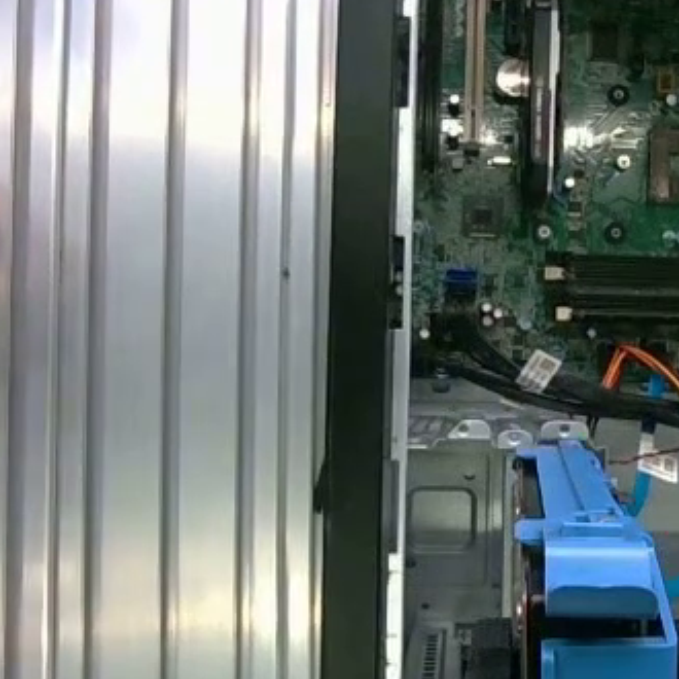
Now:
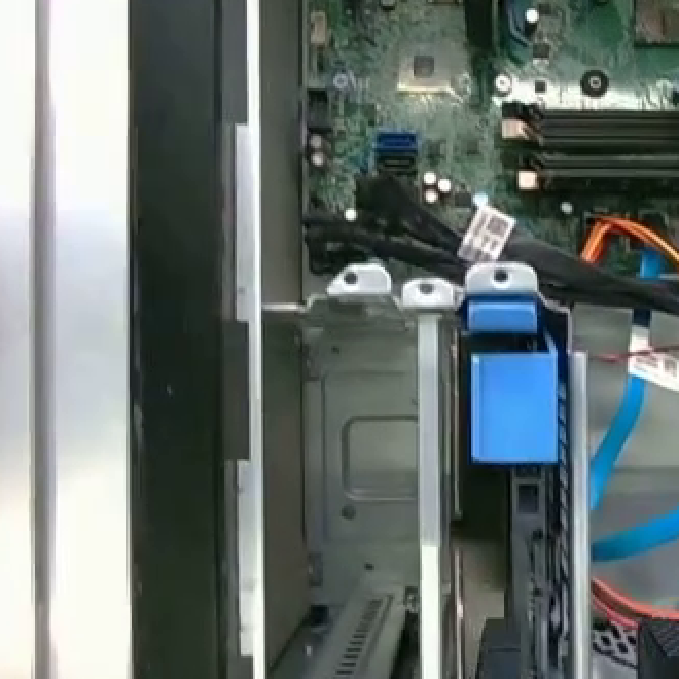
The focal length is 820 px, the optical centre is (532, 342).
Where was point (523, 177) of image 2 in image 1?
[560, 311]
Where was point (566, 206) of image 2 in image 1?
[591, 332]
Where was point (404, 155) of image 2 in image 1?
[467, 287]
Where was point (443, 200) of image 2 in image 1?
[495, 323]
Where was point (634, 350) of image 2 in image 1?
[643, 453]
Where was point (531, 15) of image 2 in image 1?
[570, 181]
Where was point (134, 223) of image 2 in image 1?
[329, 397]
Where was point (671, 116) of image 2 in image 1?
[674, 262]
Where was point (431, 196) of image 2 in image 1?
[487, 321]
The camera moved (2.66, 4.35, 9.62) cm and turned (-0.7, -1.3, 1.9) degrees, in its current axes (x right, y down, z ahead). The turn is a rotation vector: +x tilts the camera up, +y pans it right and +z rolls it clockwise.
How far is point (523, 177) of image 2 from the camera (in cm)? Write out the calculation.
Match in image 1: (560, 311)
Lens distortion: small
With the camera's turn undone = (560, 311) rotated by (0.7, 1.3, -1.9) degrees = (577, 300)
Disparity in y = 300 - 177 = 123 px
Pixels from centre = 300 - 342 = -42 px
Depth = (focal length · move down - pixels from centre · move ahead) / disparity = (820 · 4.35 - (-42) · 9.62) / 123 = (3567 - (-404.04)) / 123 = 3971.04 / 123 = 32.3 cm
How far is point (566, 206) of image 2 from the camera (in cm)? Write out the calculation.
Match in image 1: (591, 332)
Lens distortion: small
With the camera's turn undone = (591, 332) rotated by (0.7, 1.3, -1.9) degrees = (609, 320)
Disparity in y = 320 - 206 = 114 px
Pixels from centre = 320 - 342 = -22 px
Depth = (focal length · move down - pixels from centre · move ahead) / disparity = (820 · 4.35 - (-22) · 9.62) / 114 = (3567 - (-211.64)) / 114 = 3778.64 / 114 = 33.1 cm
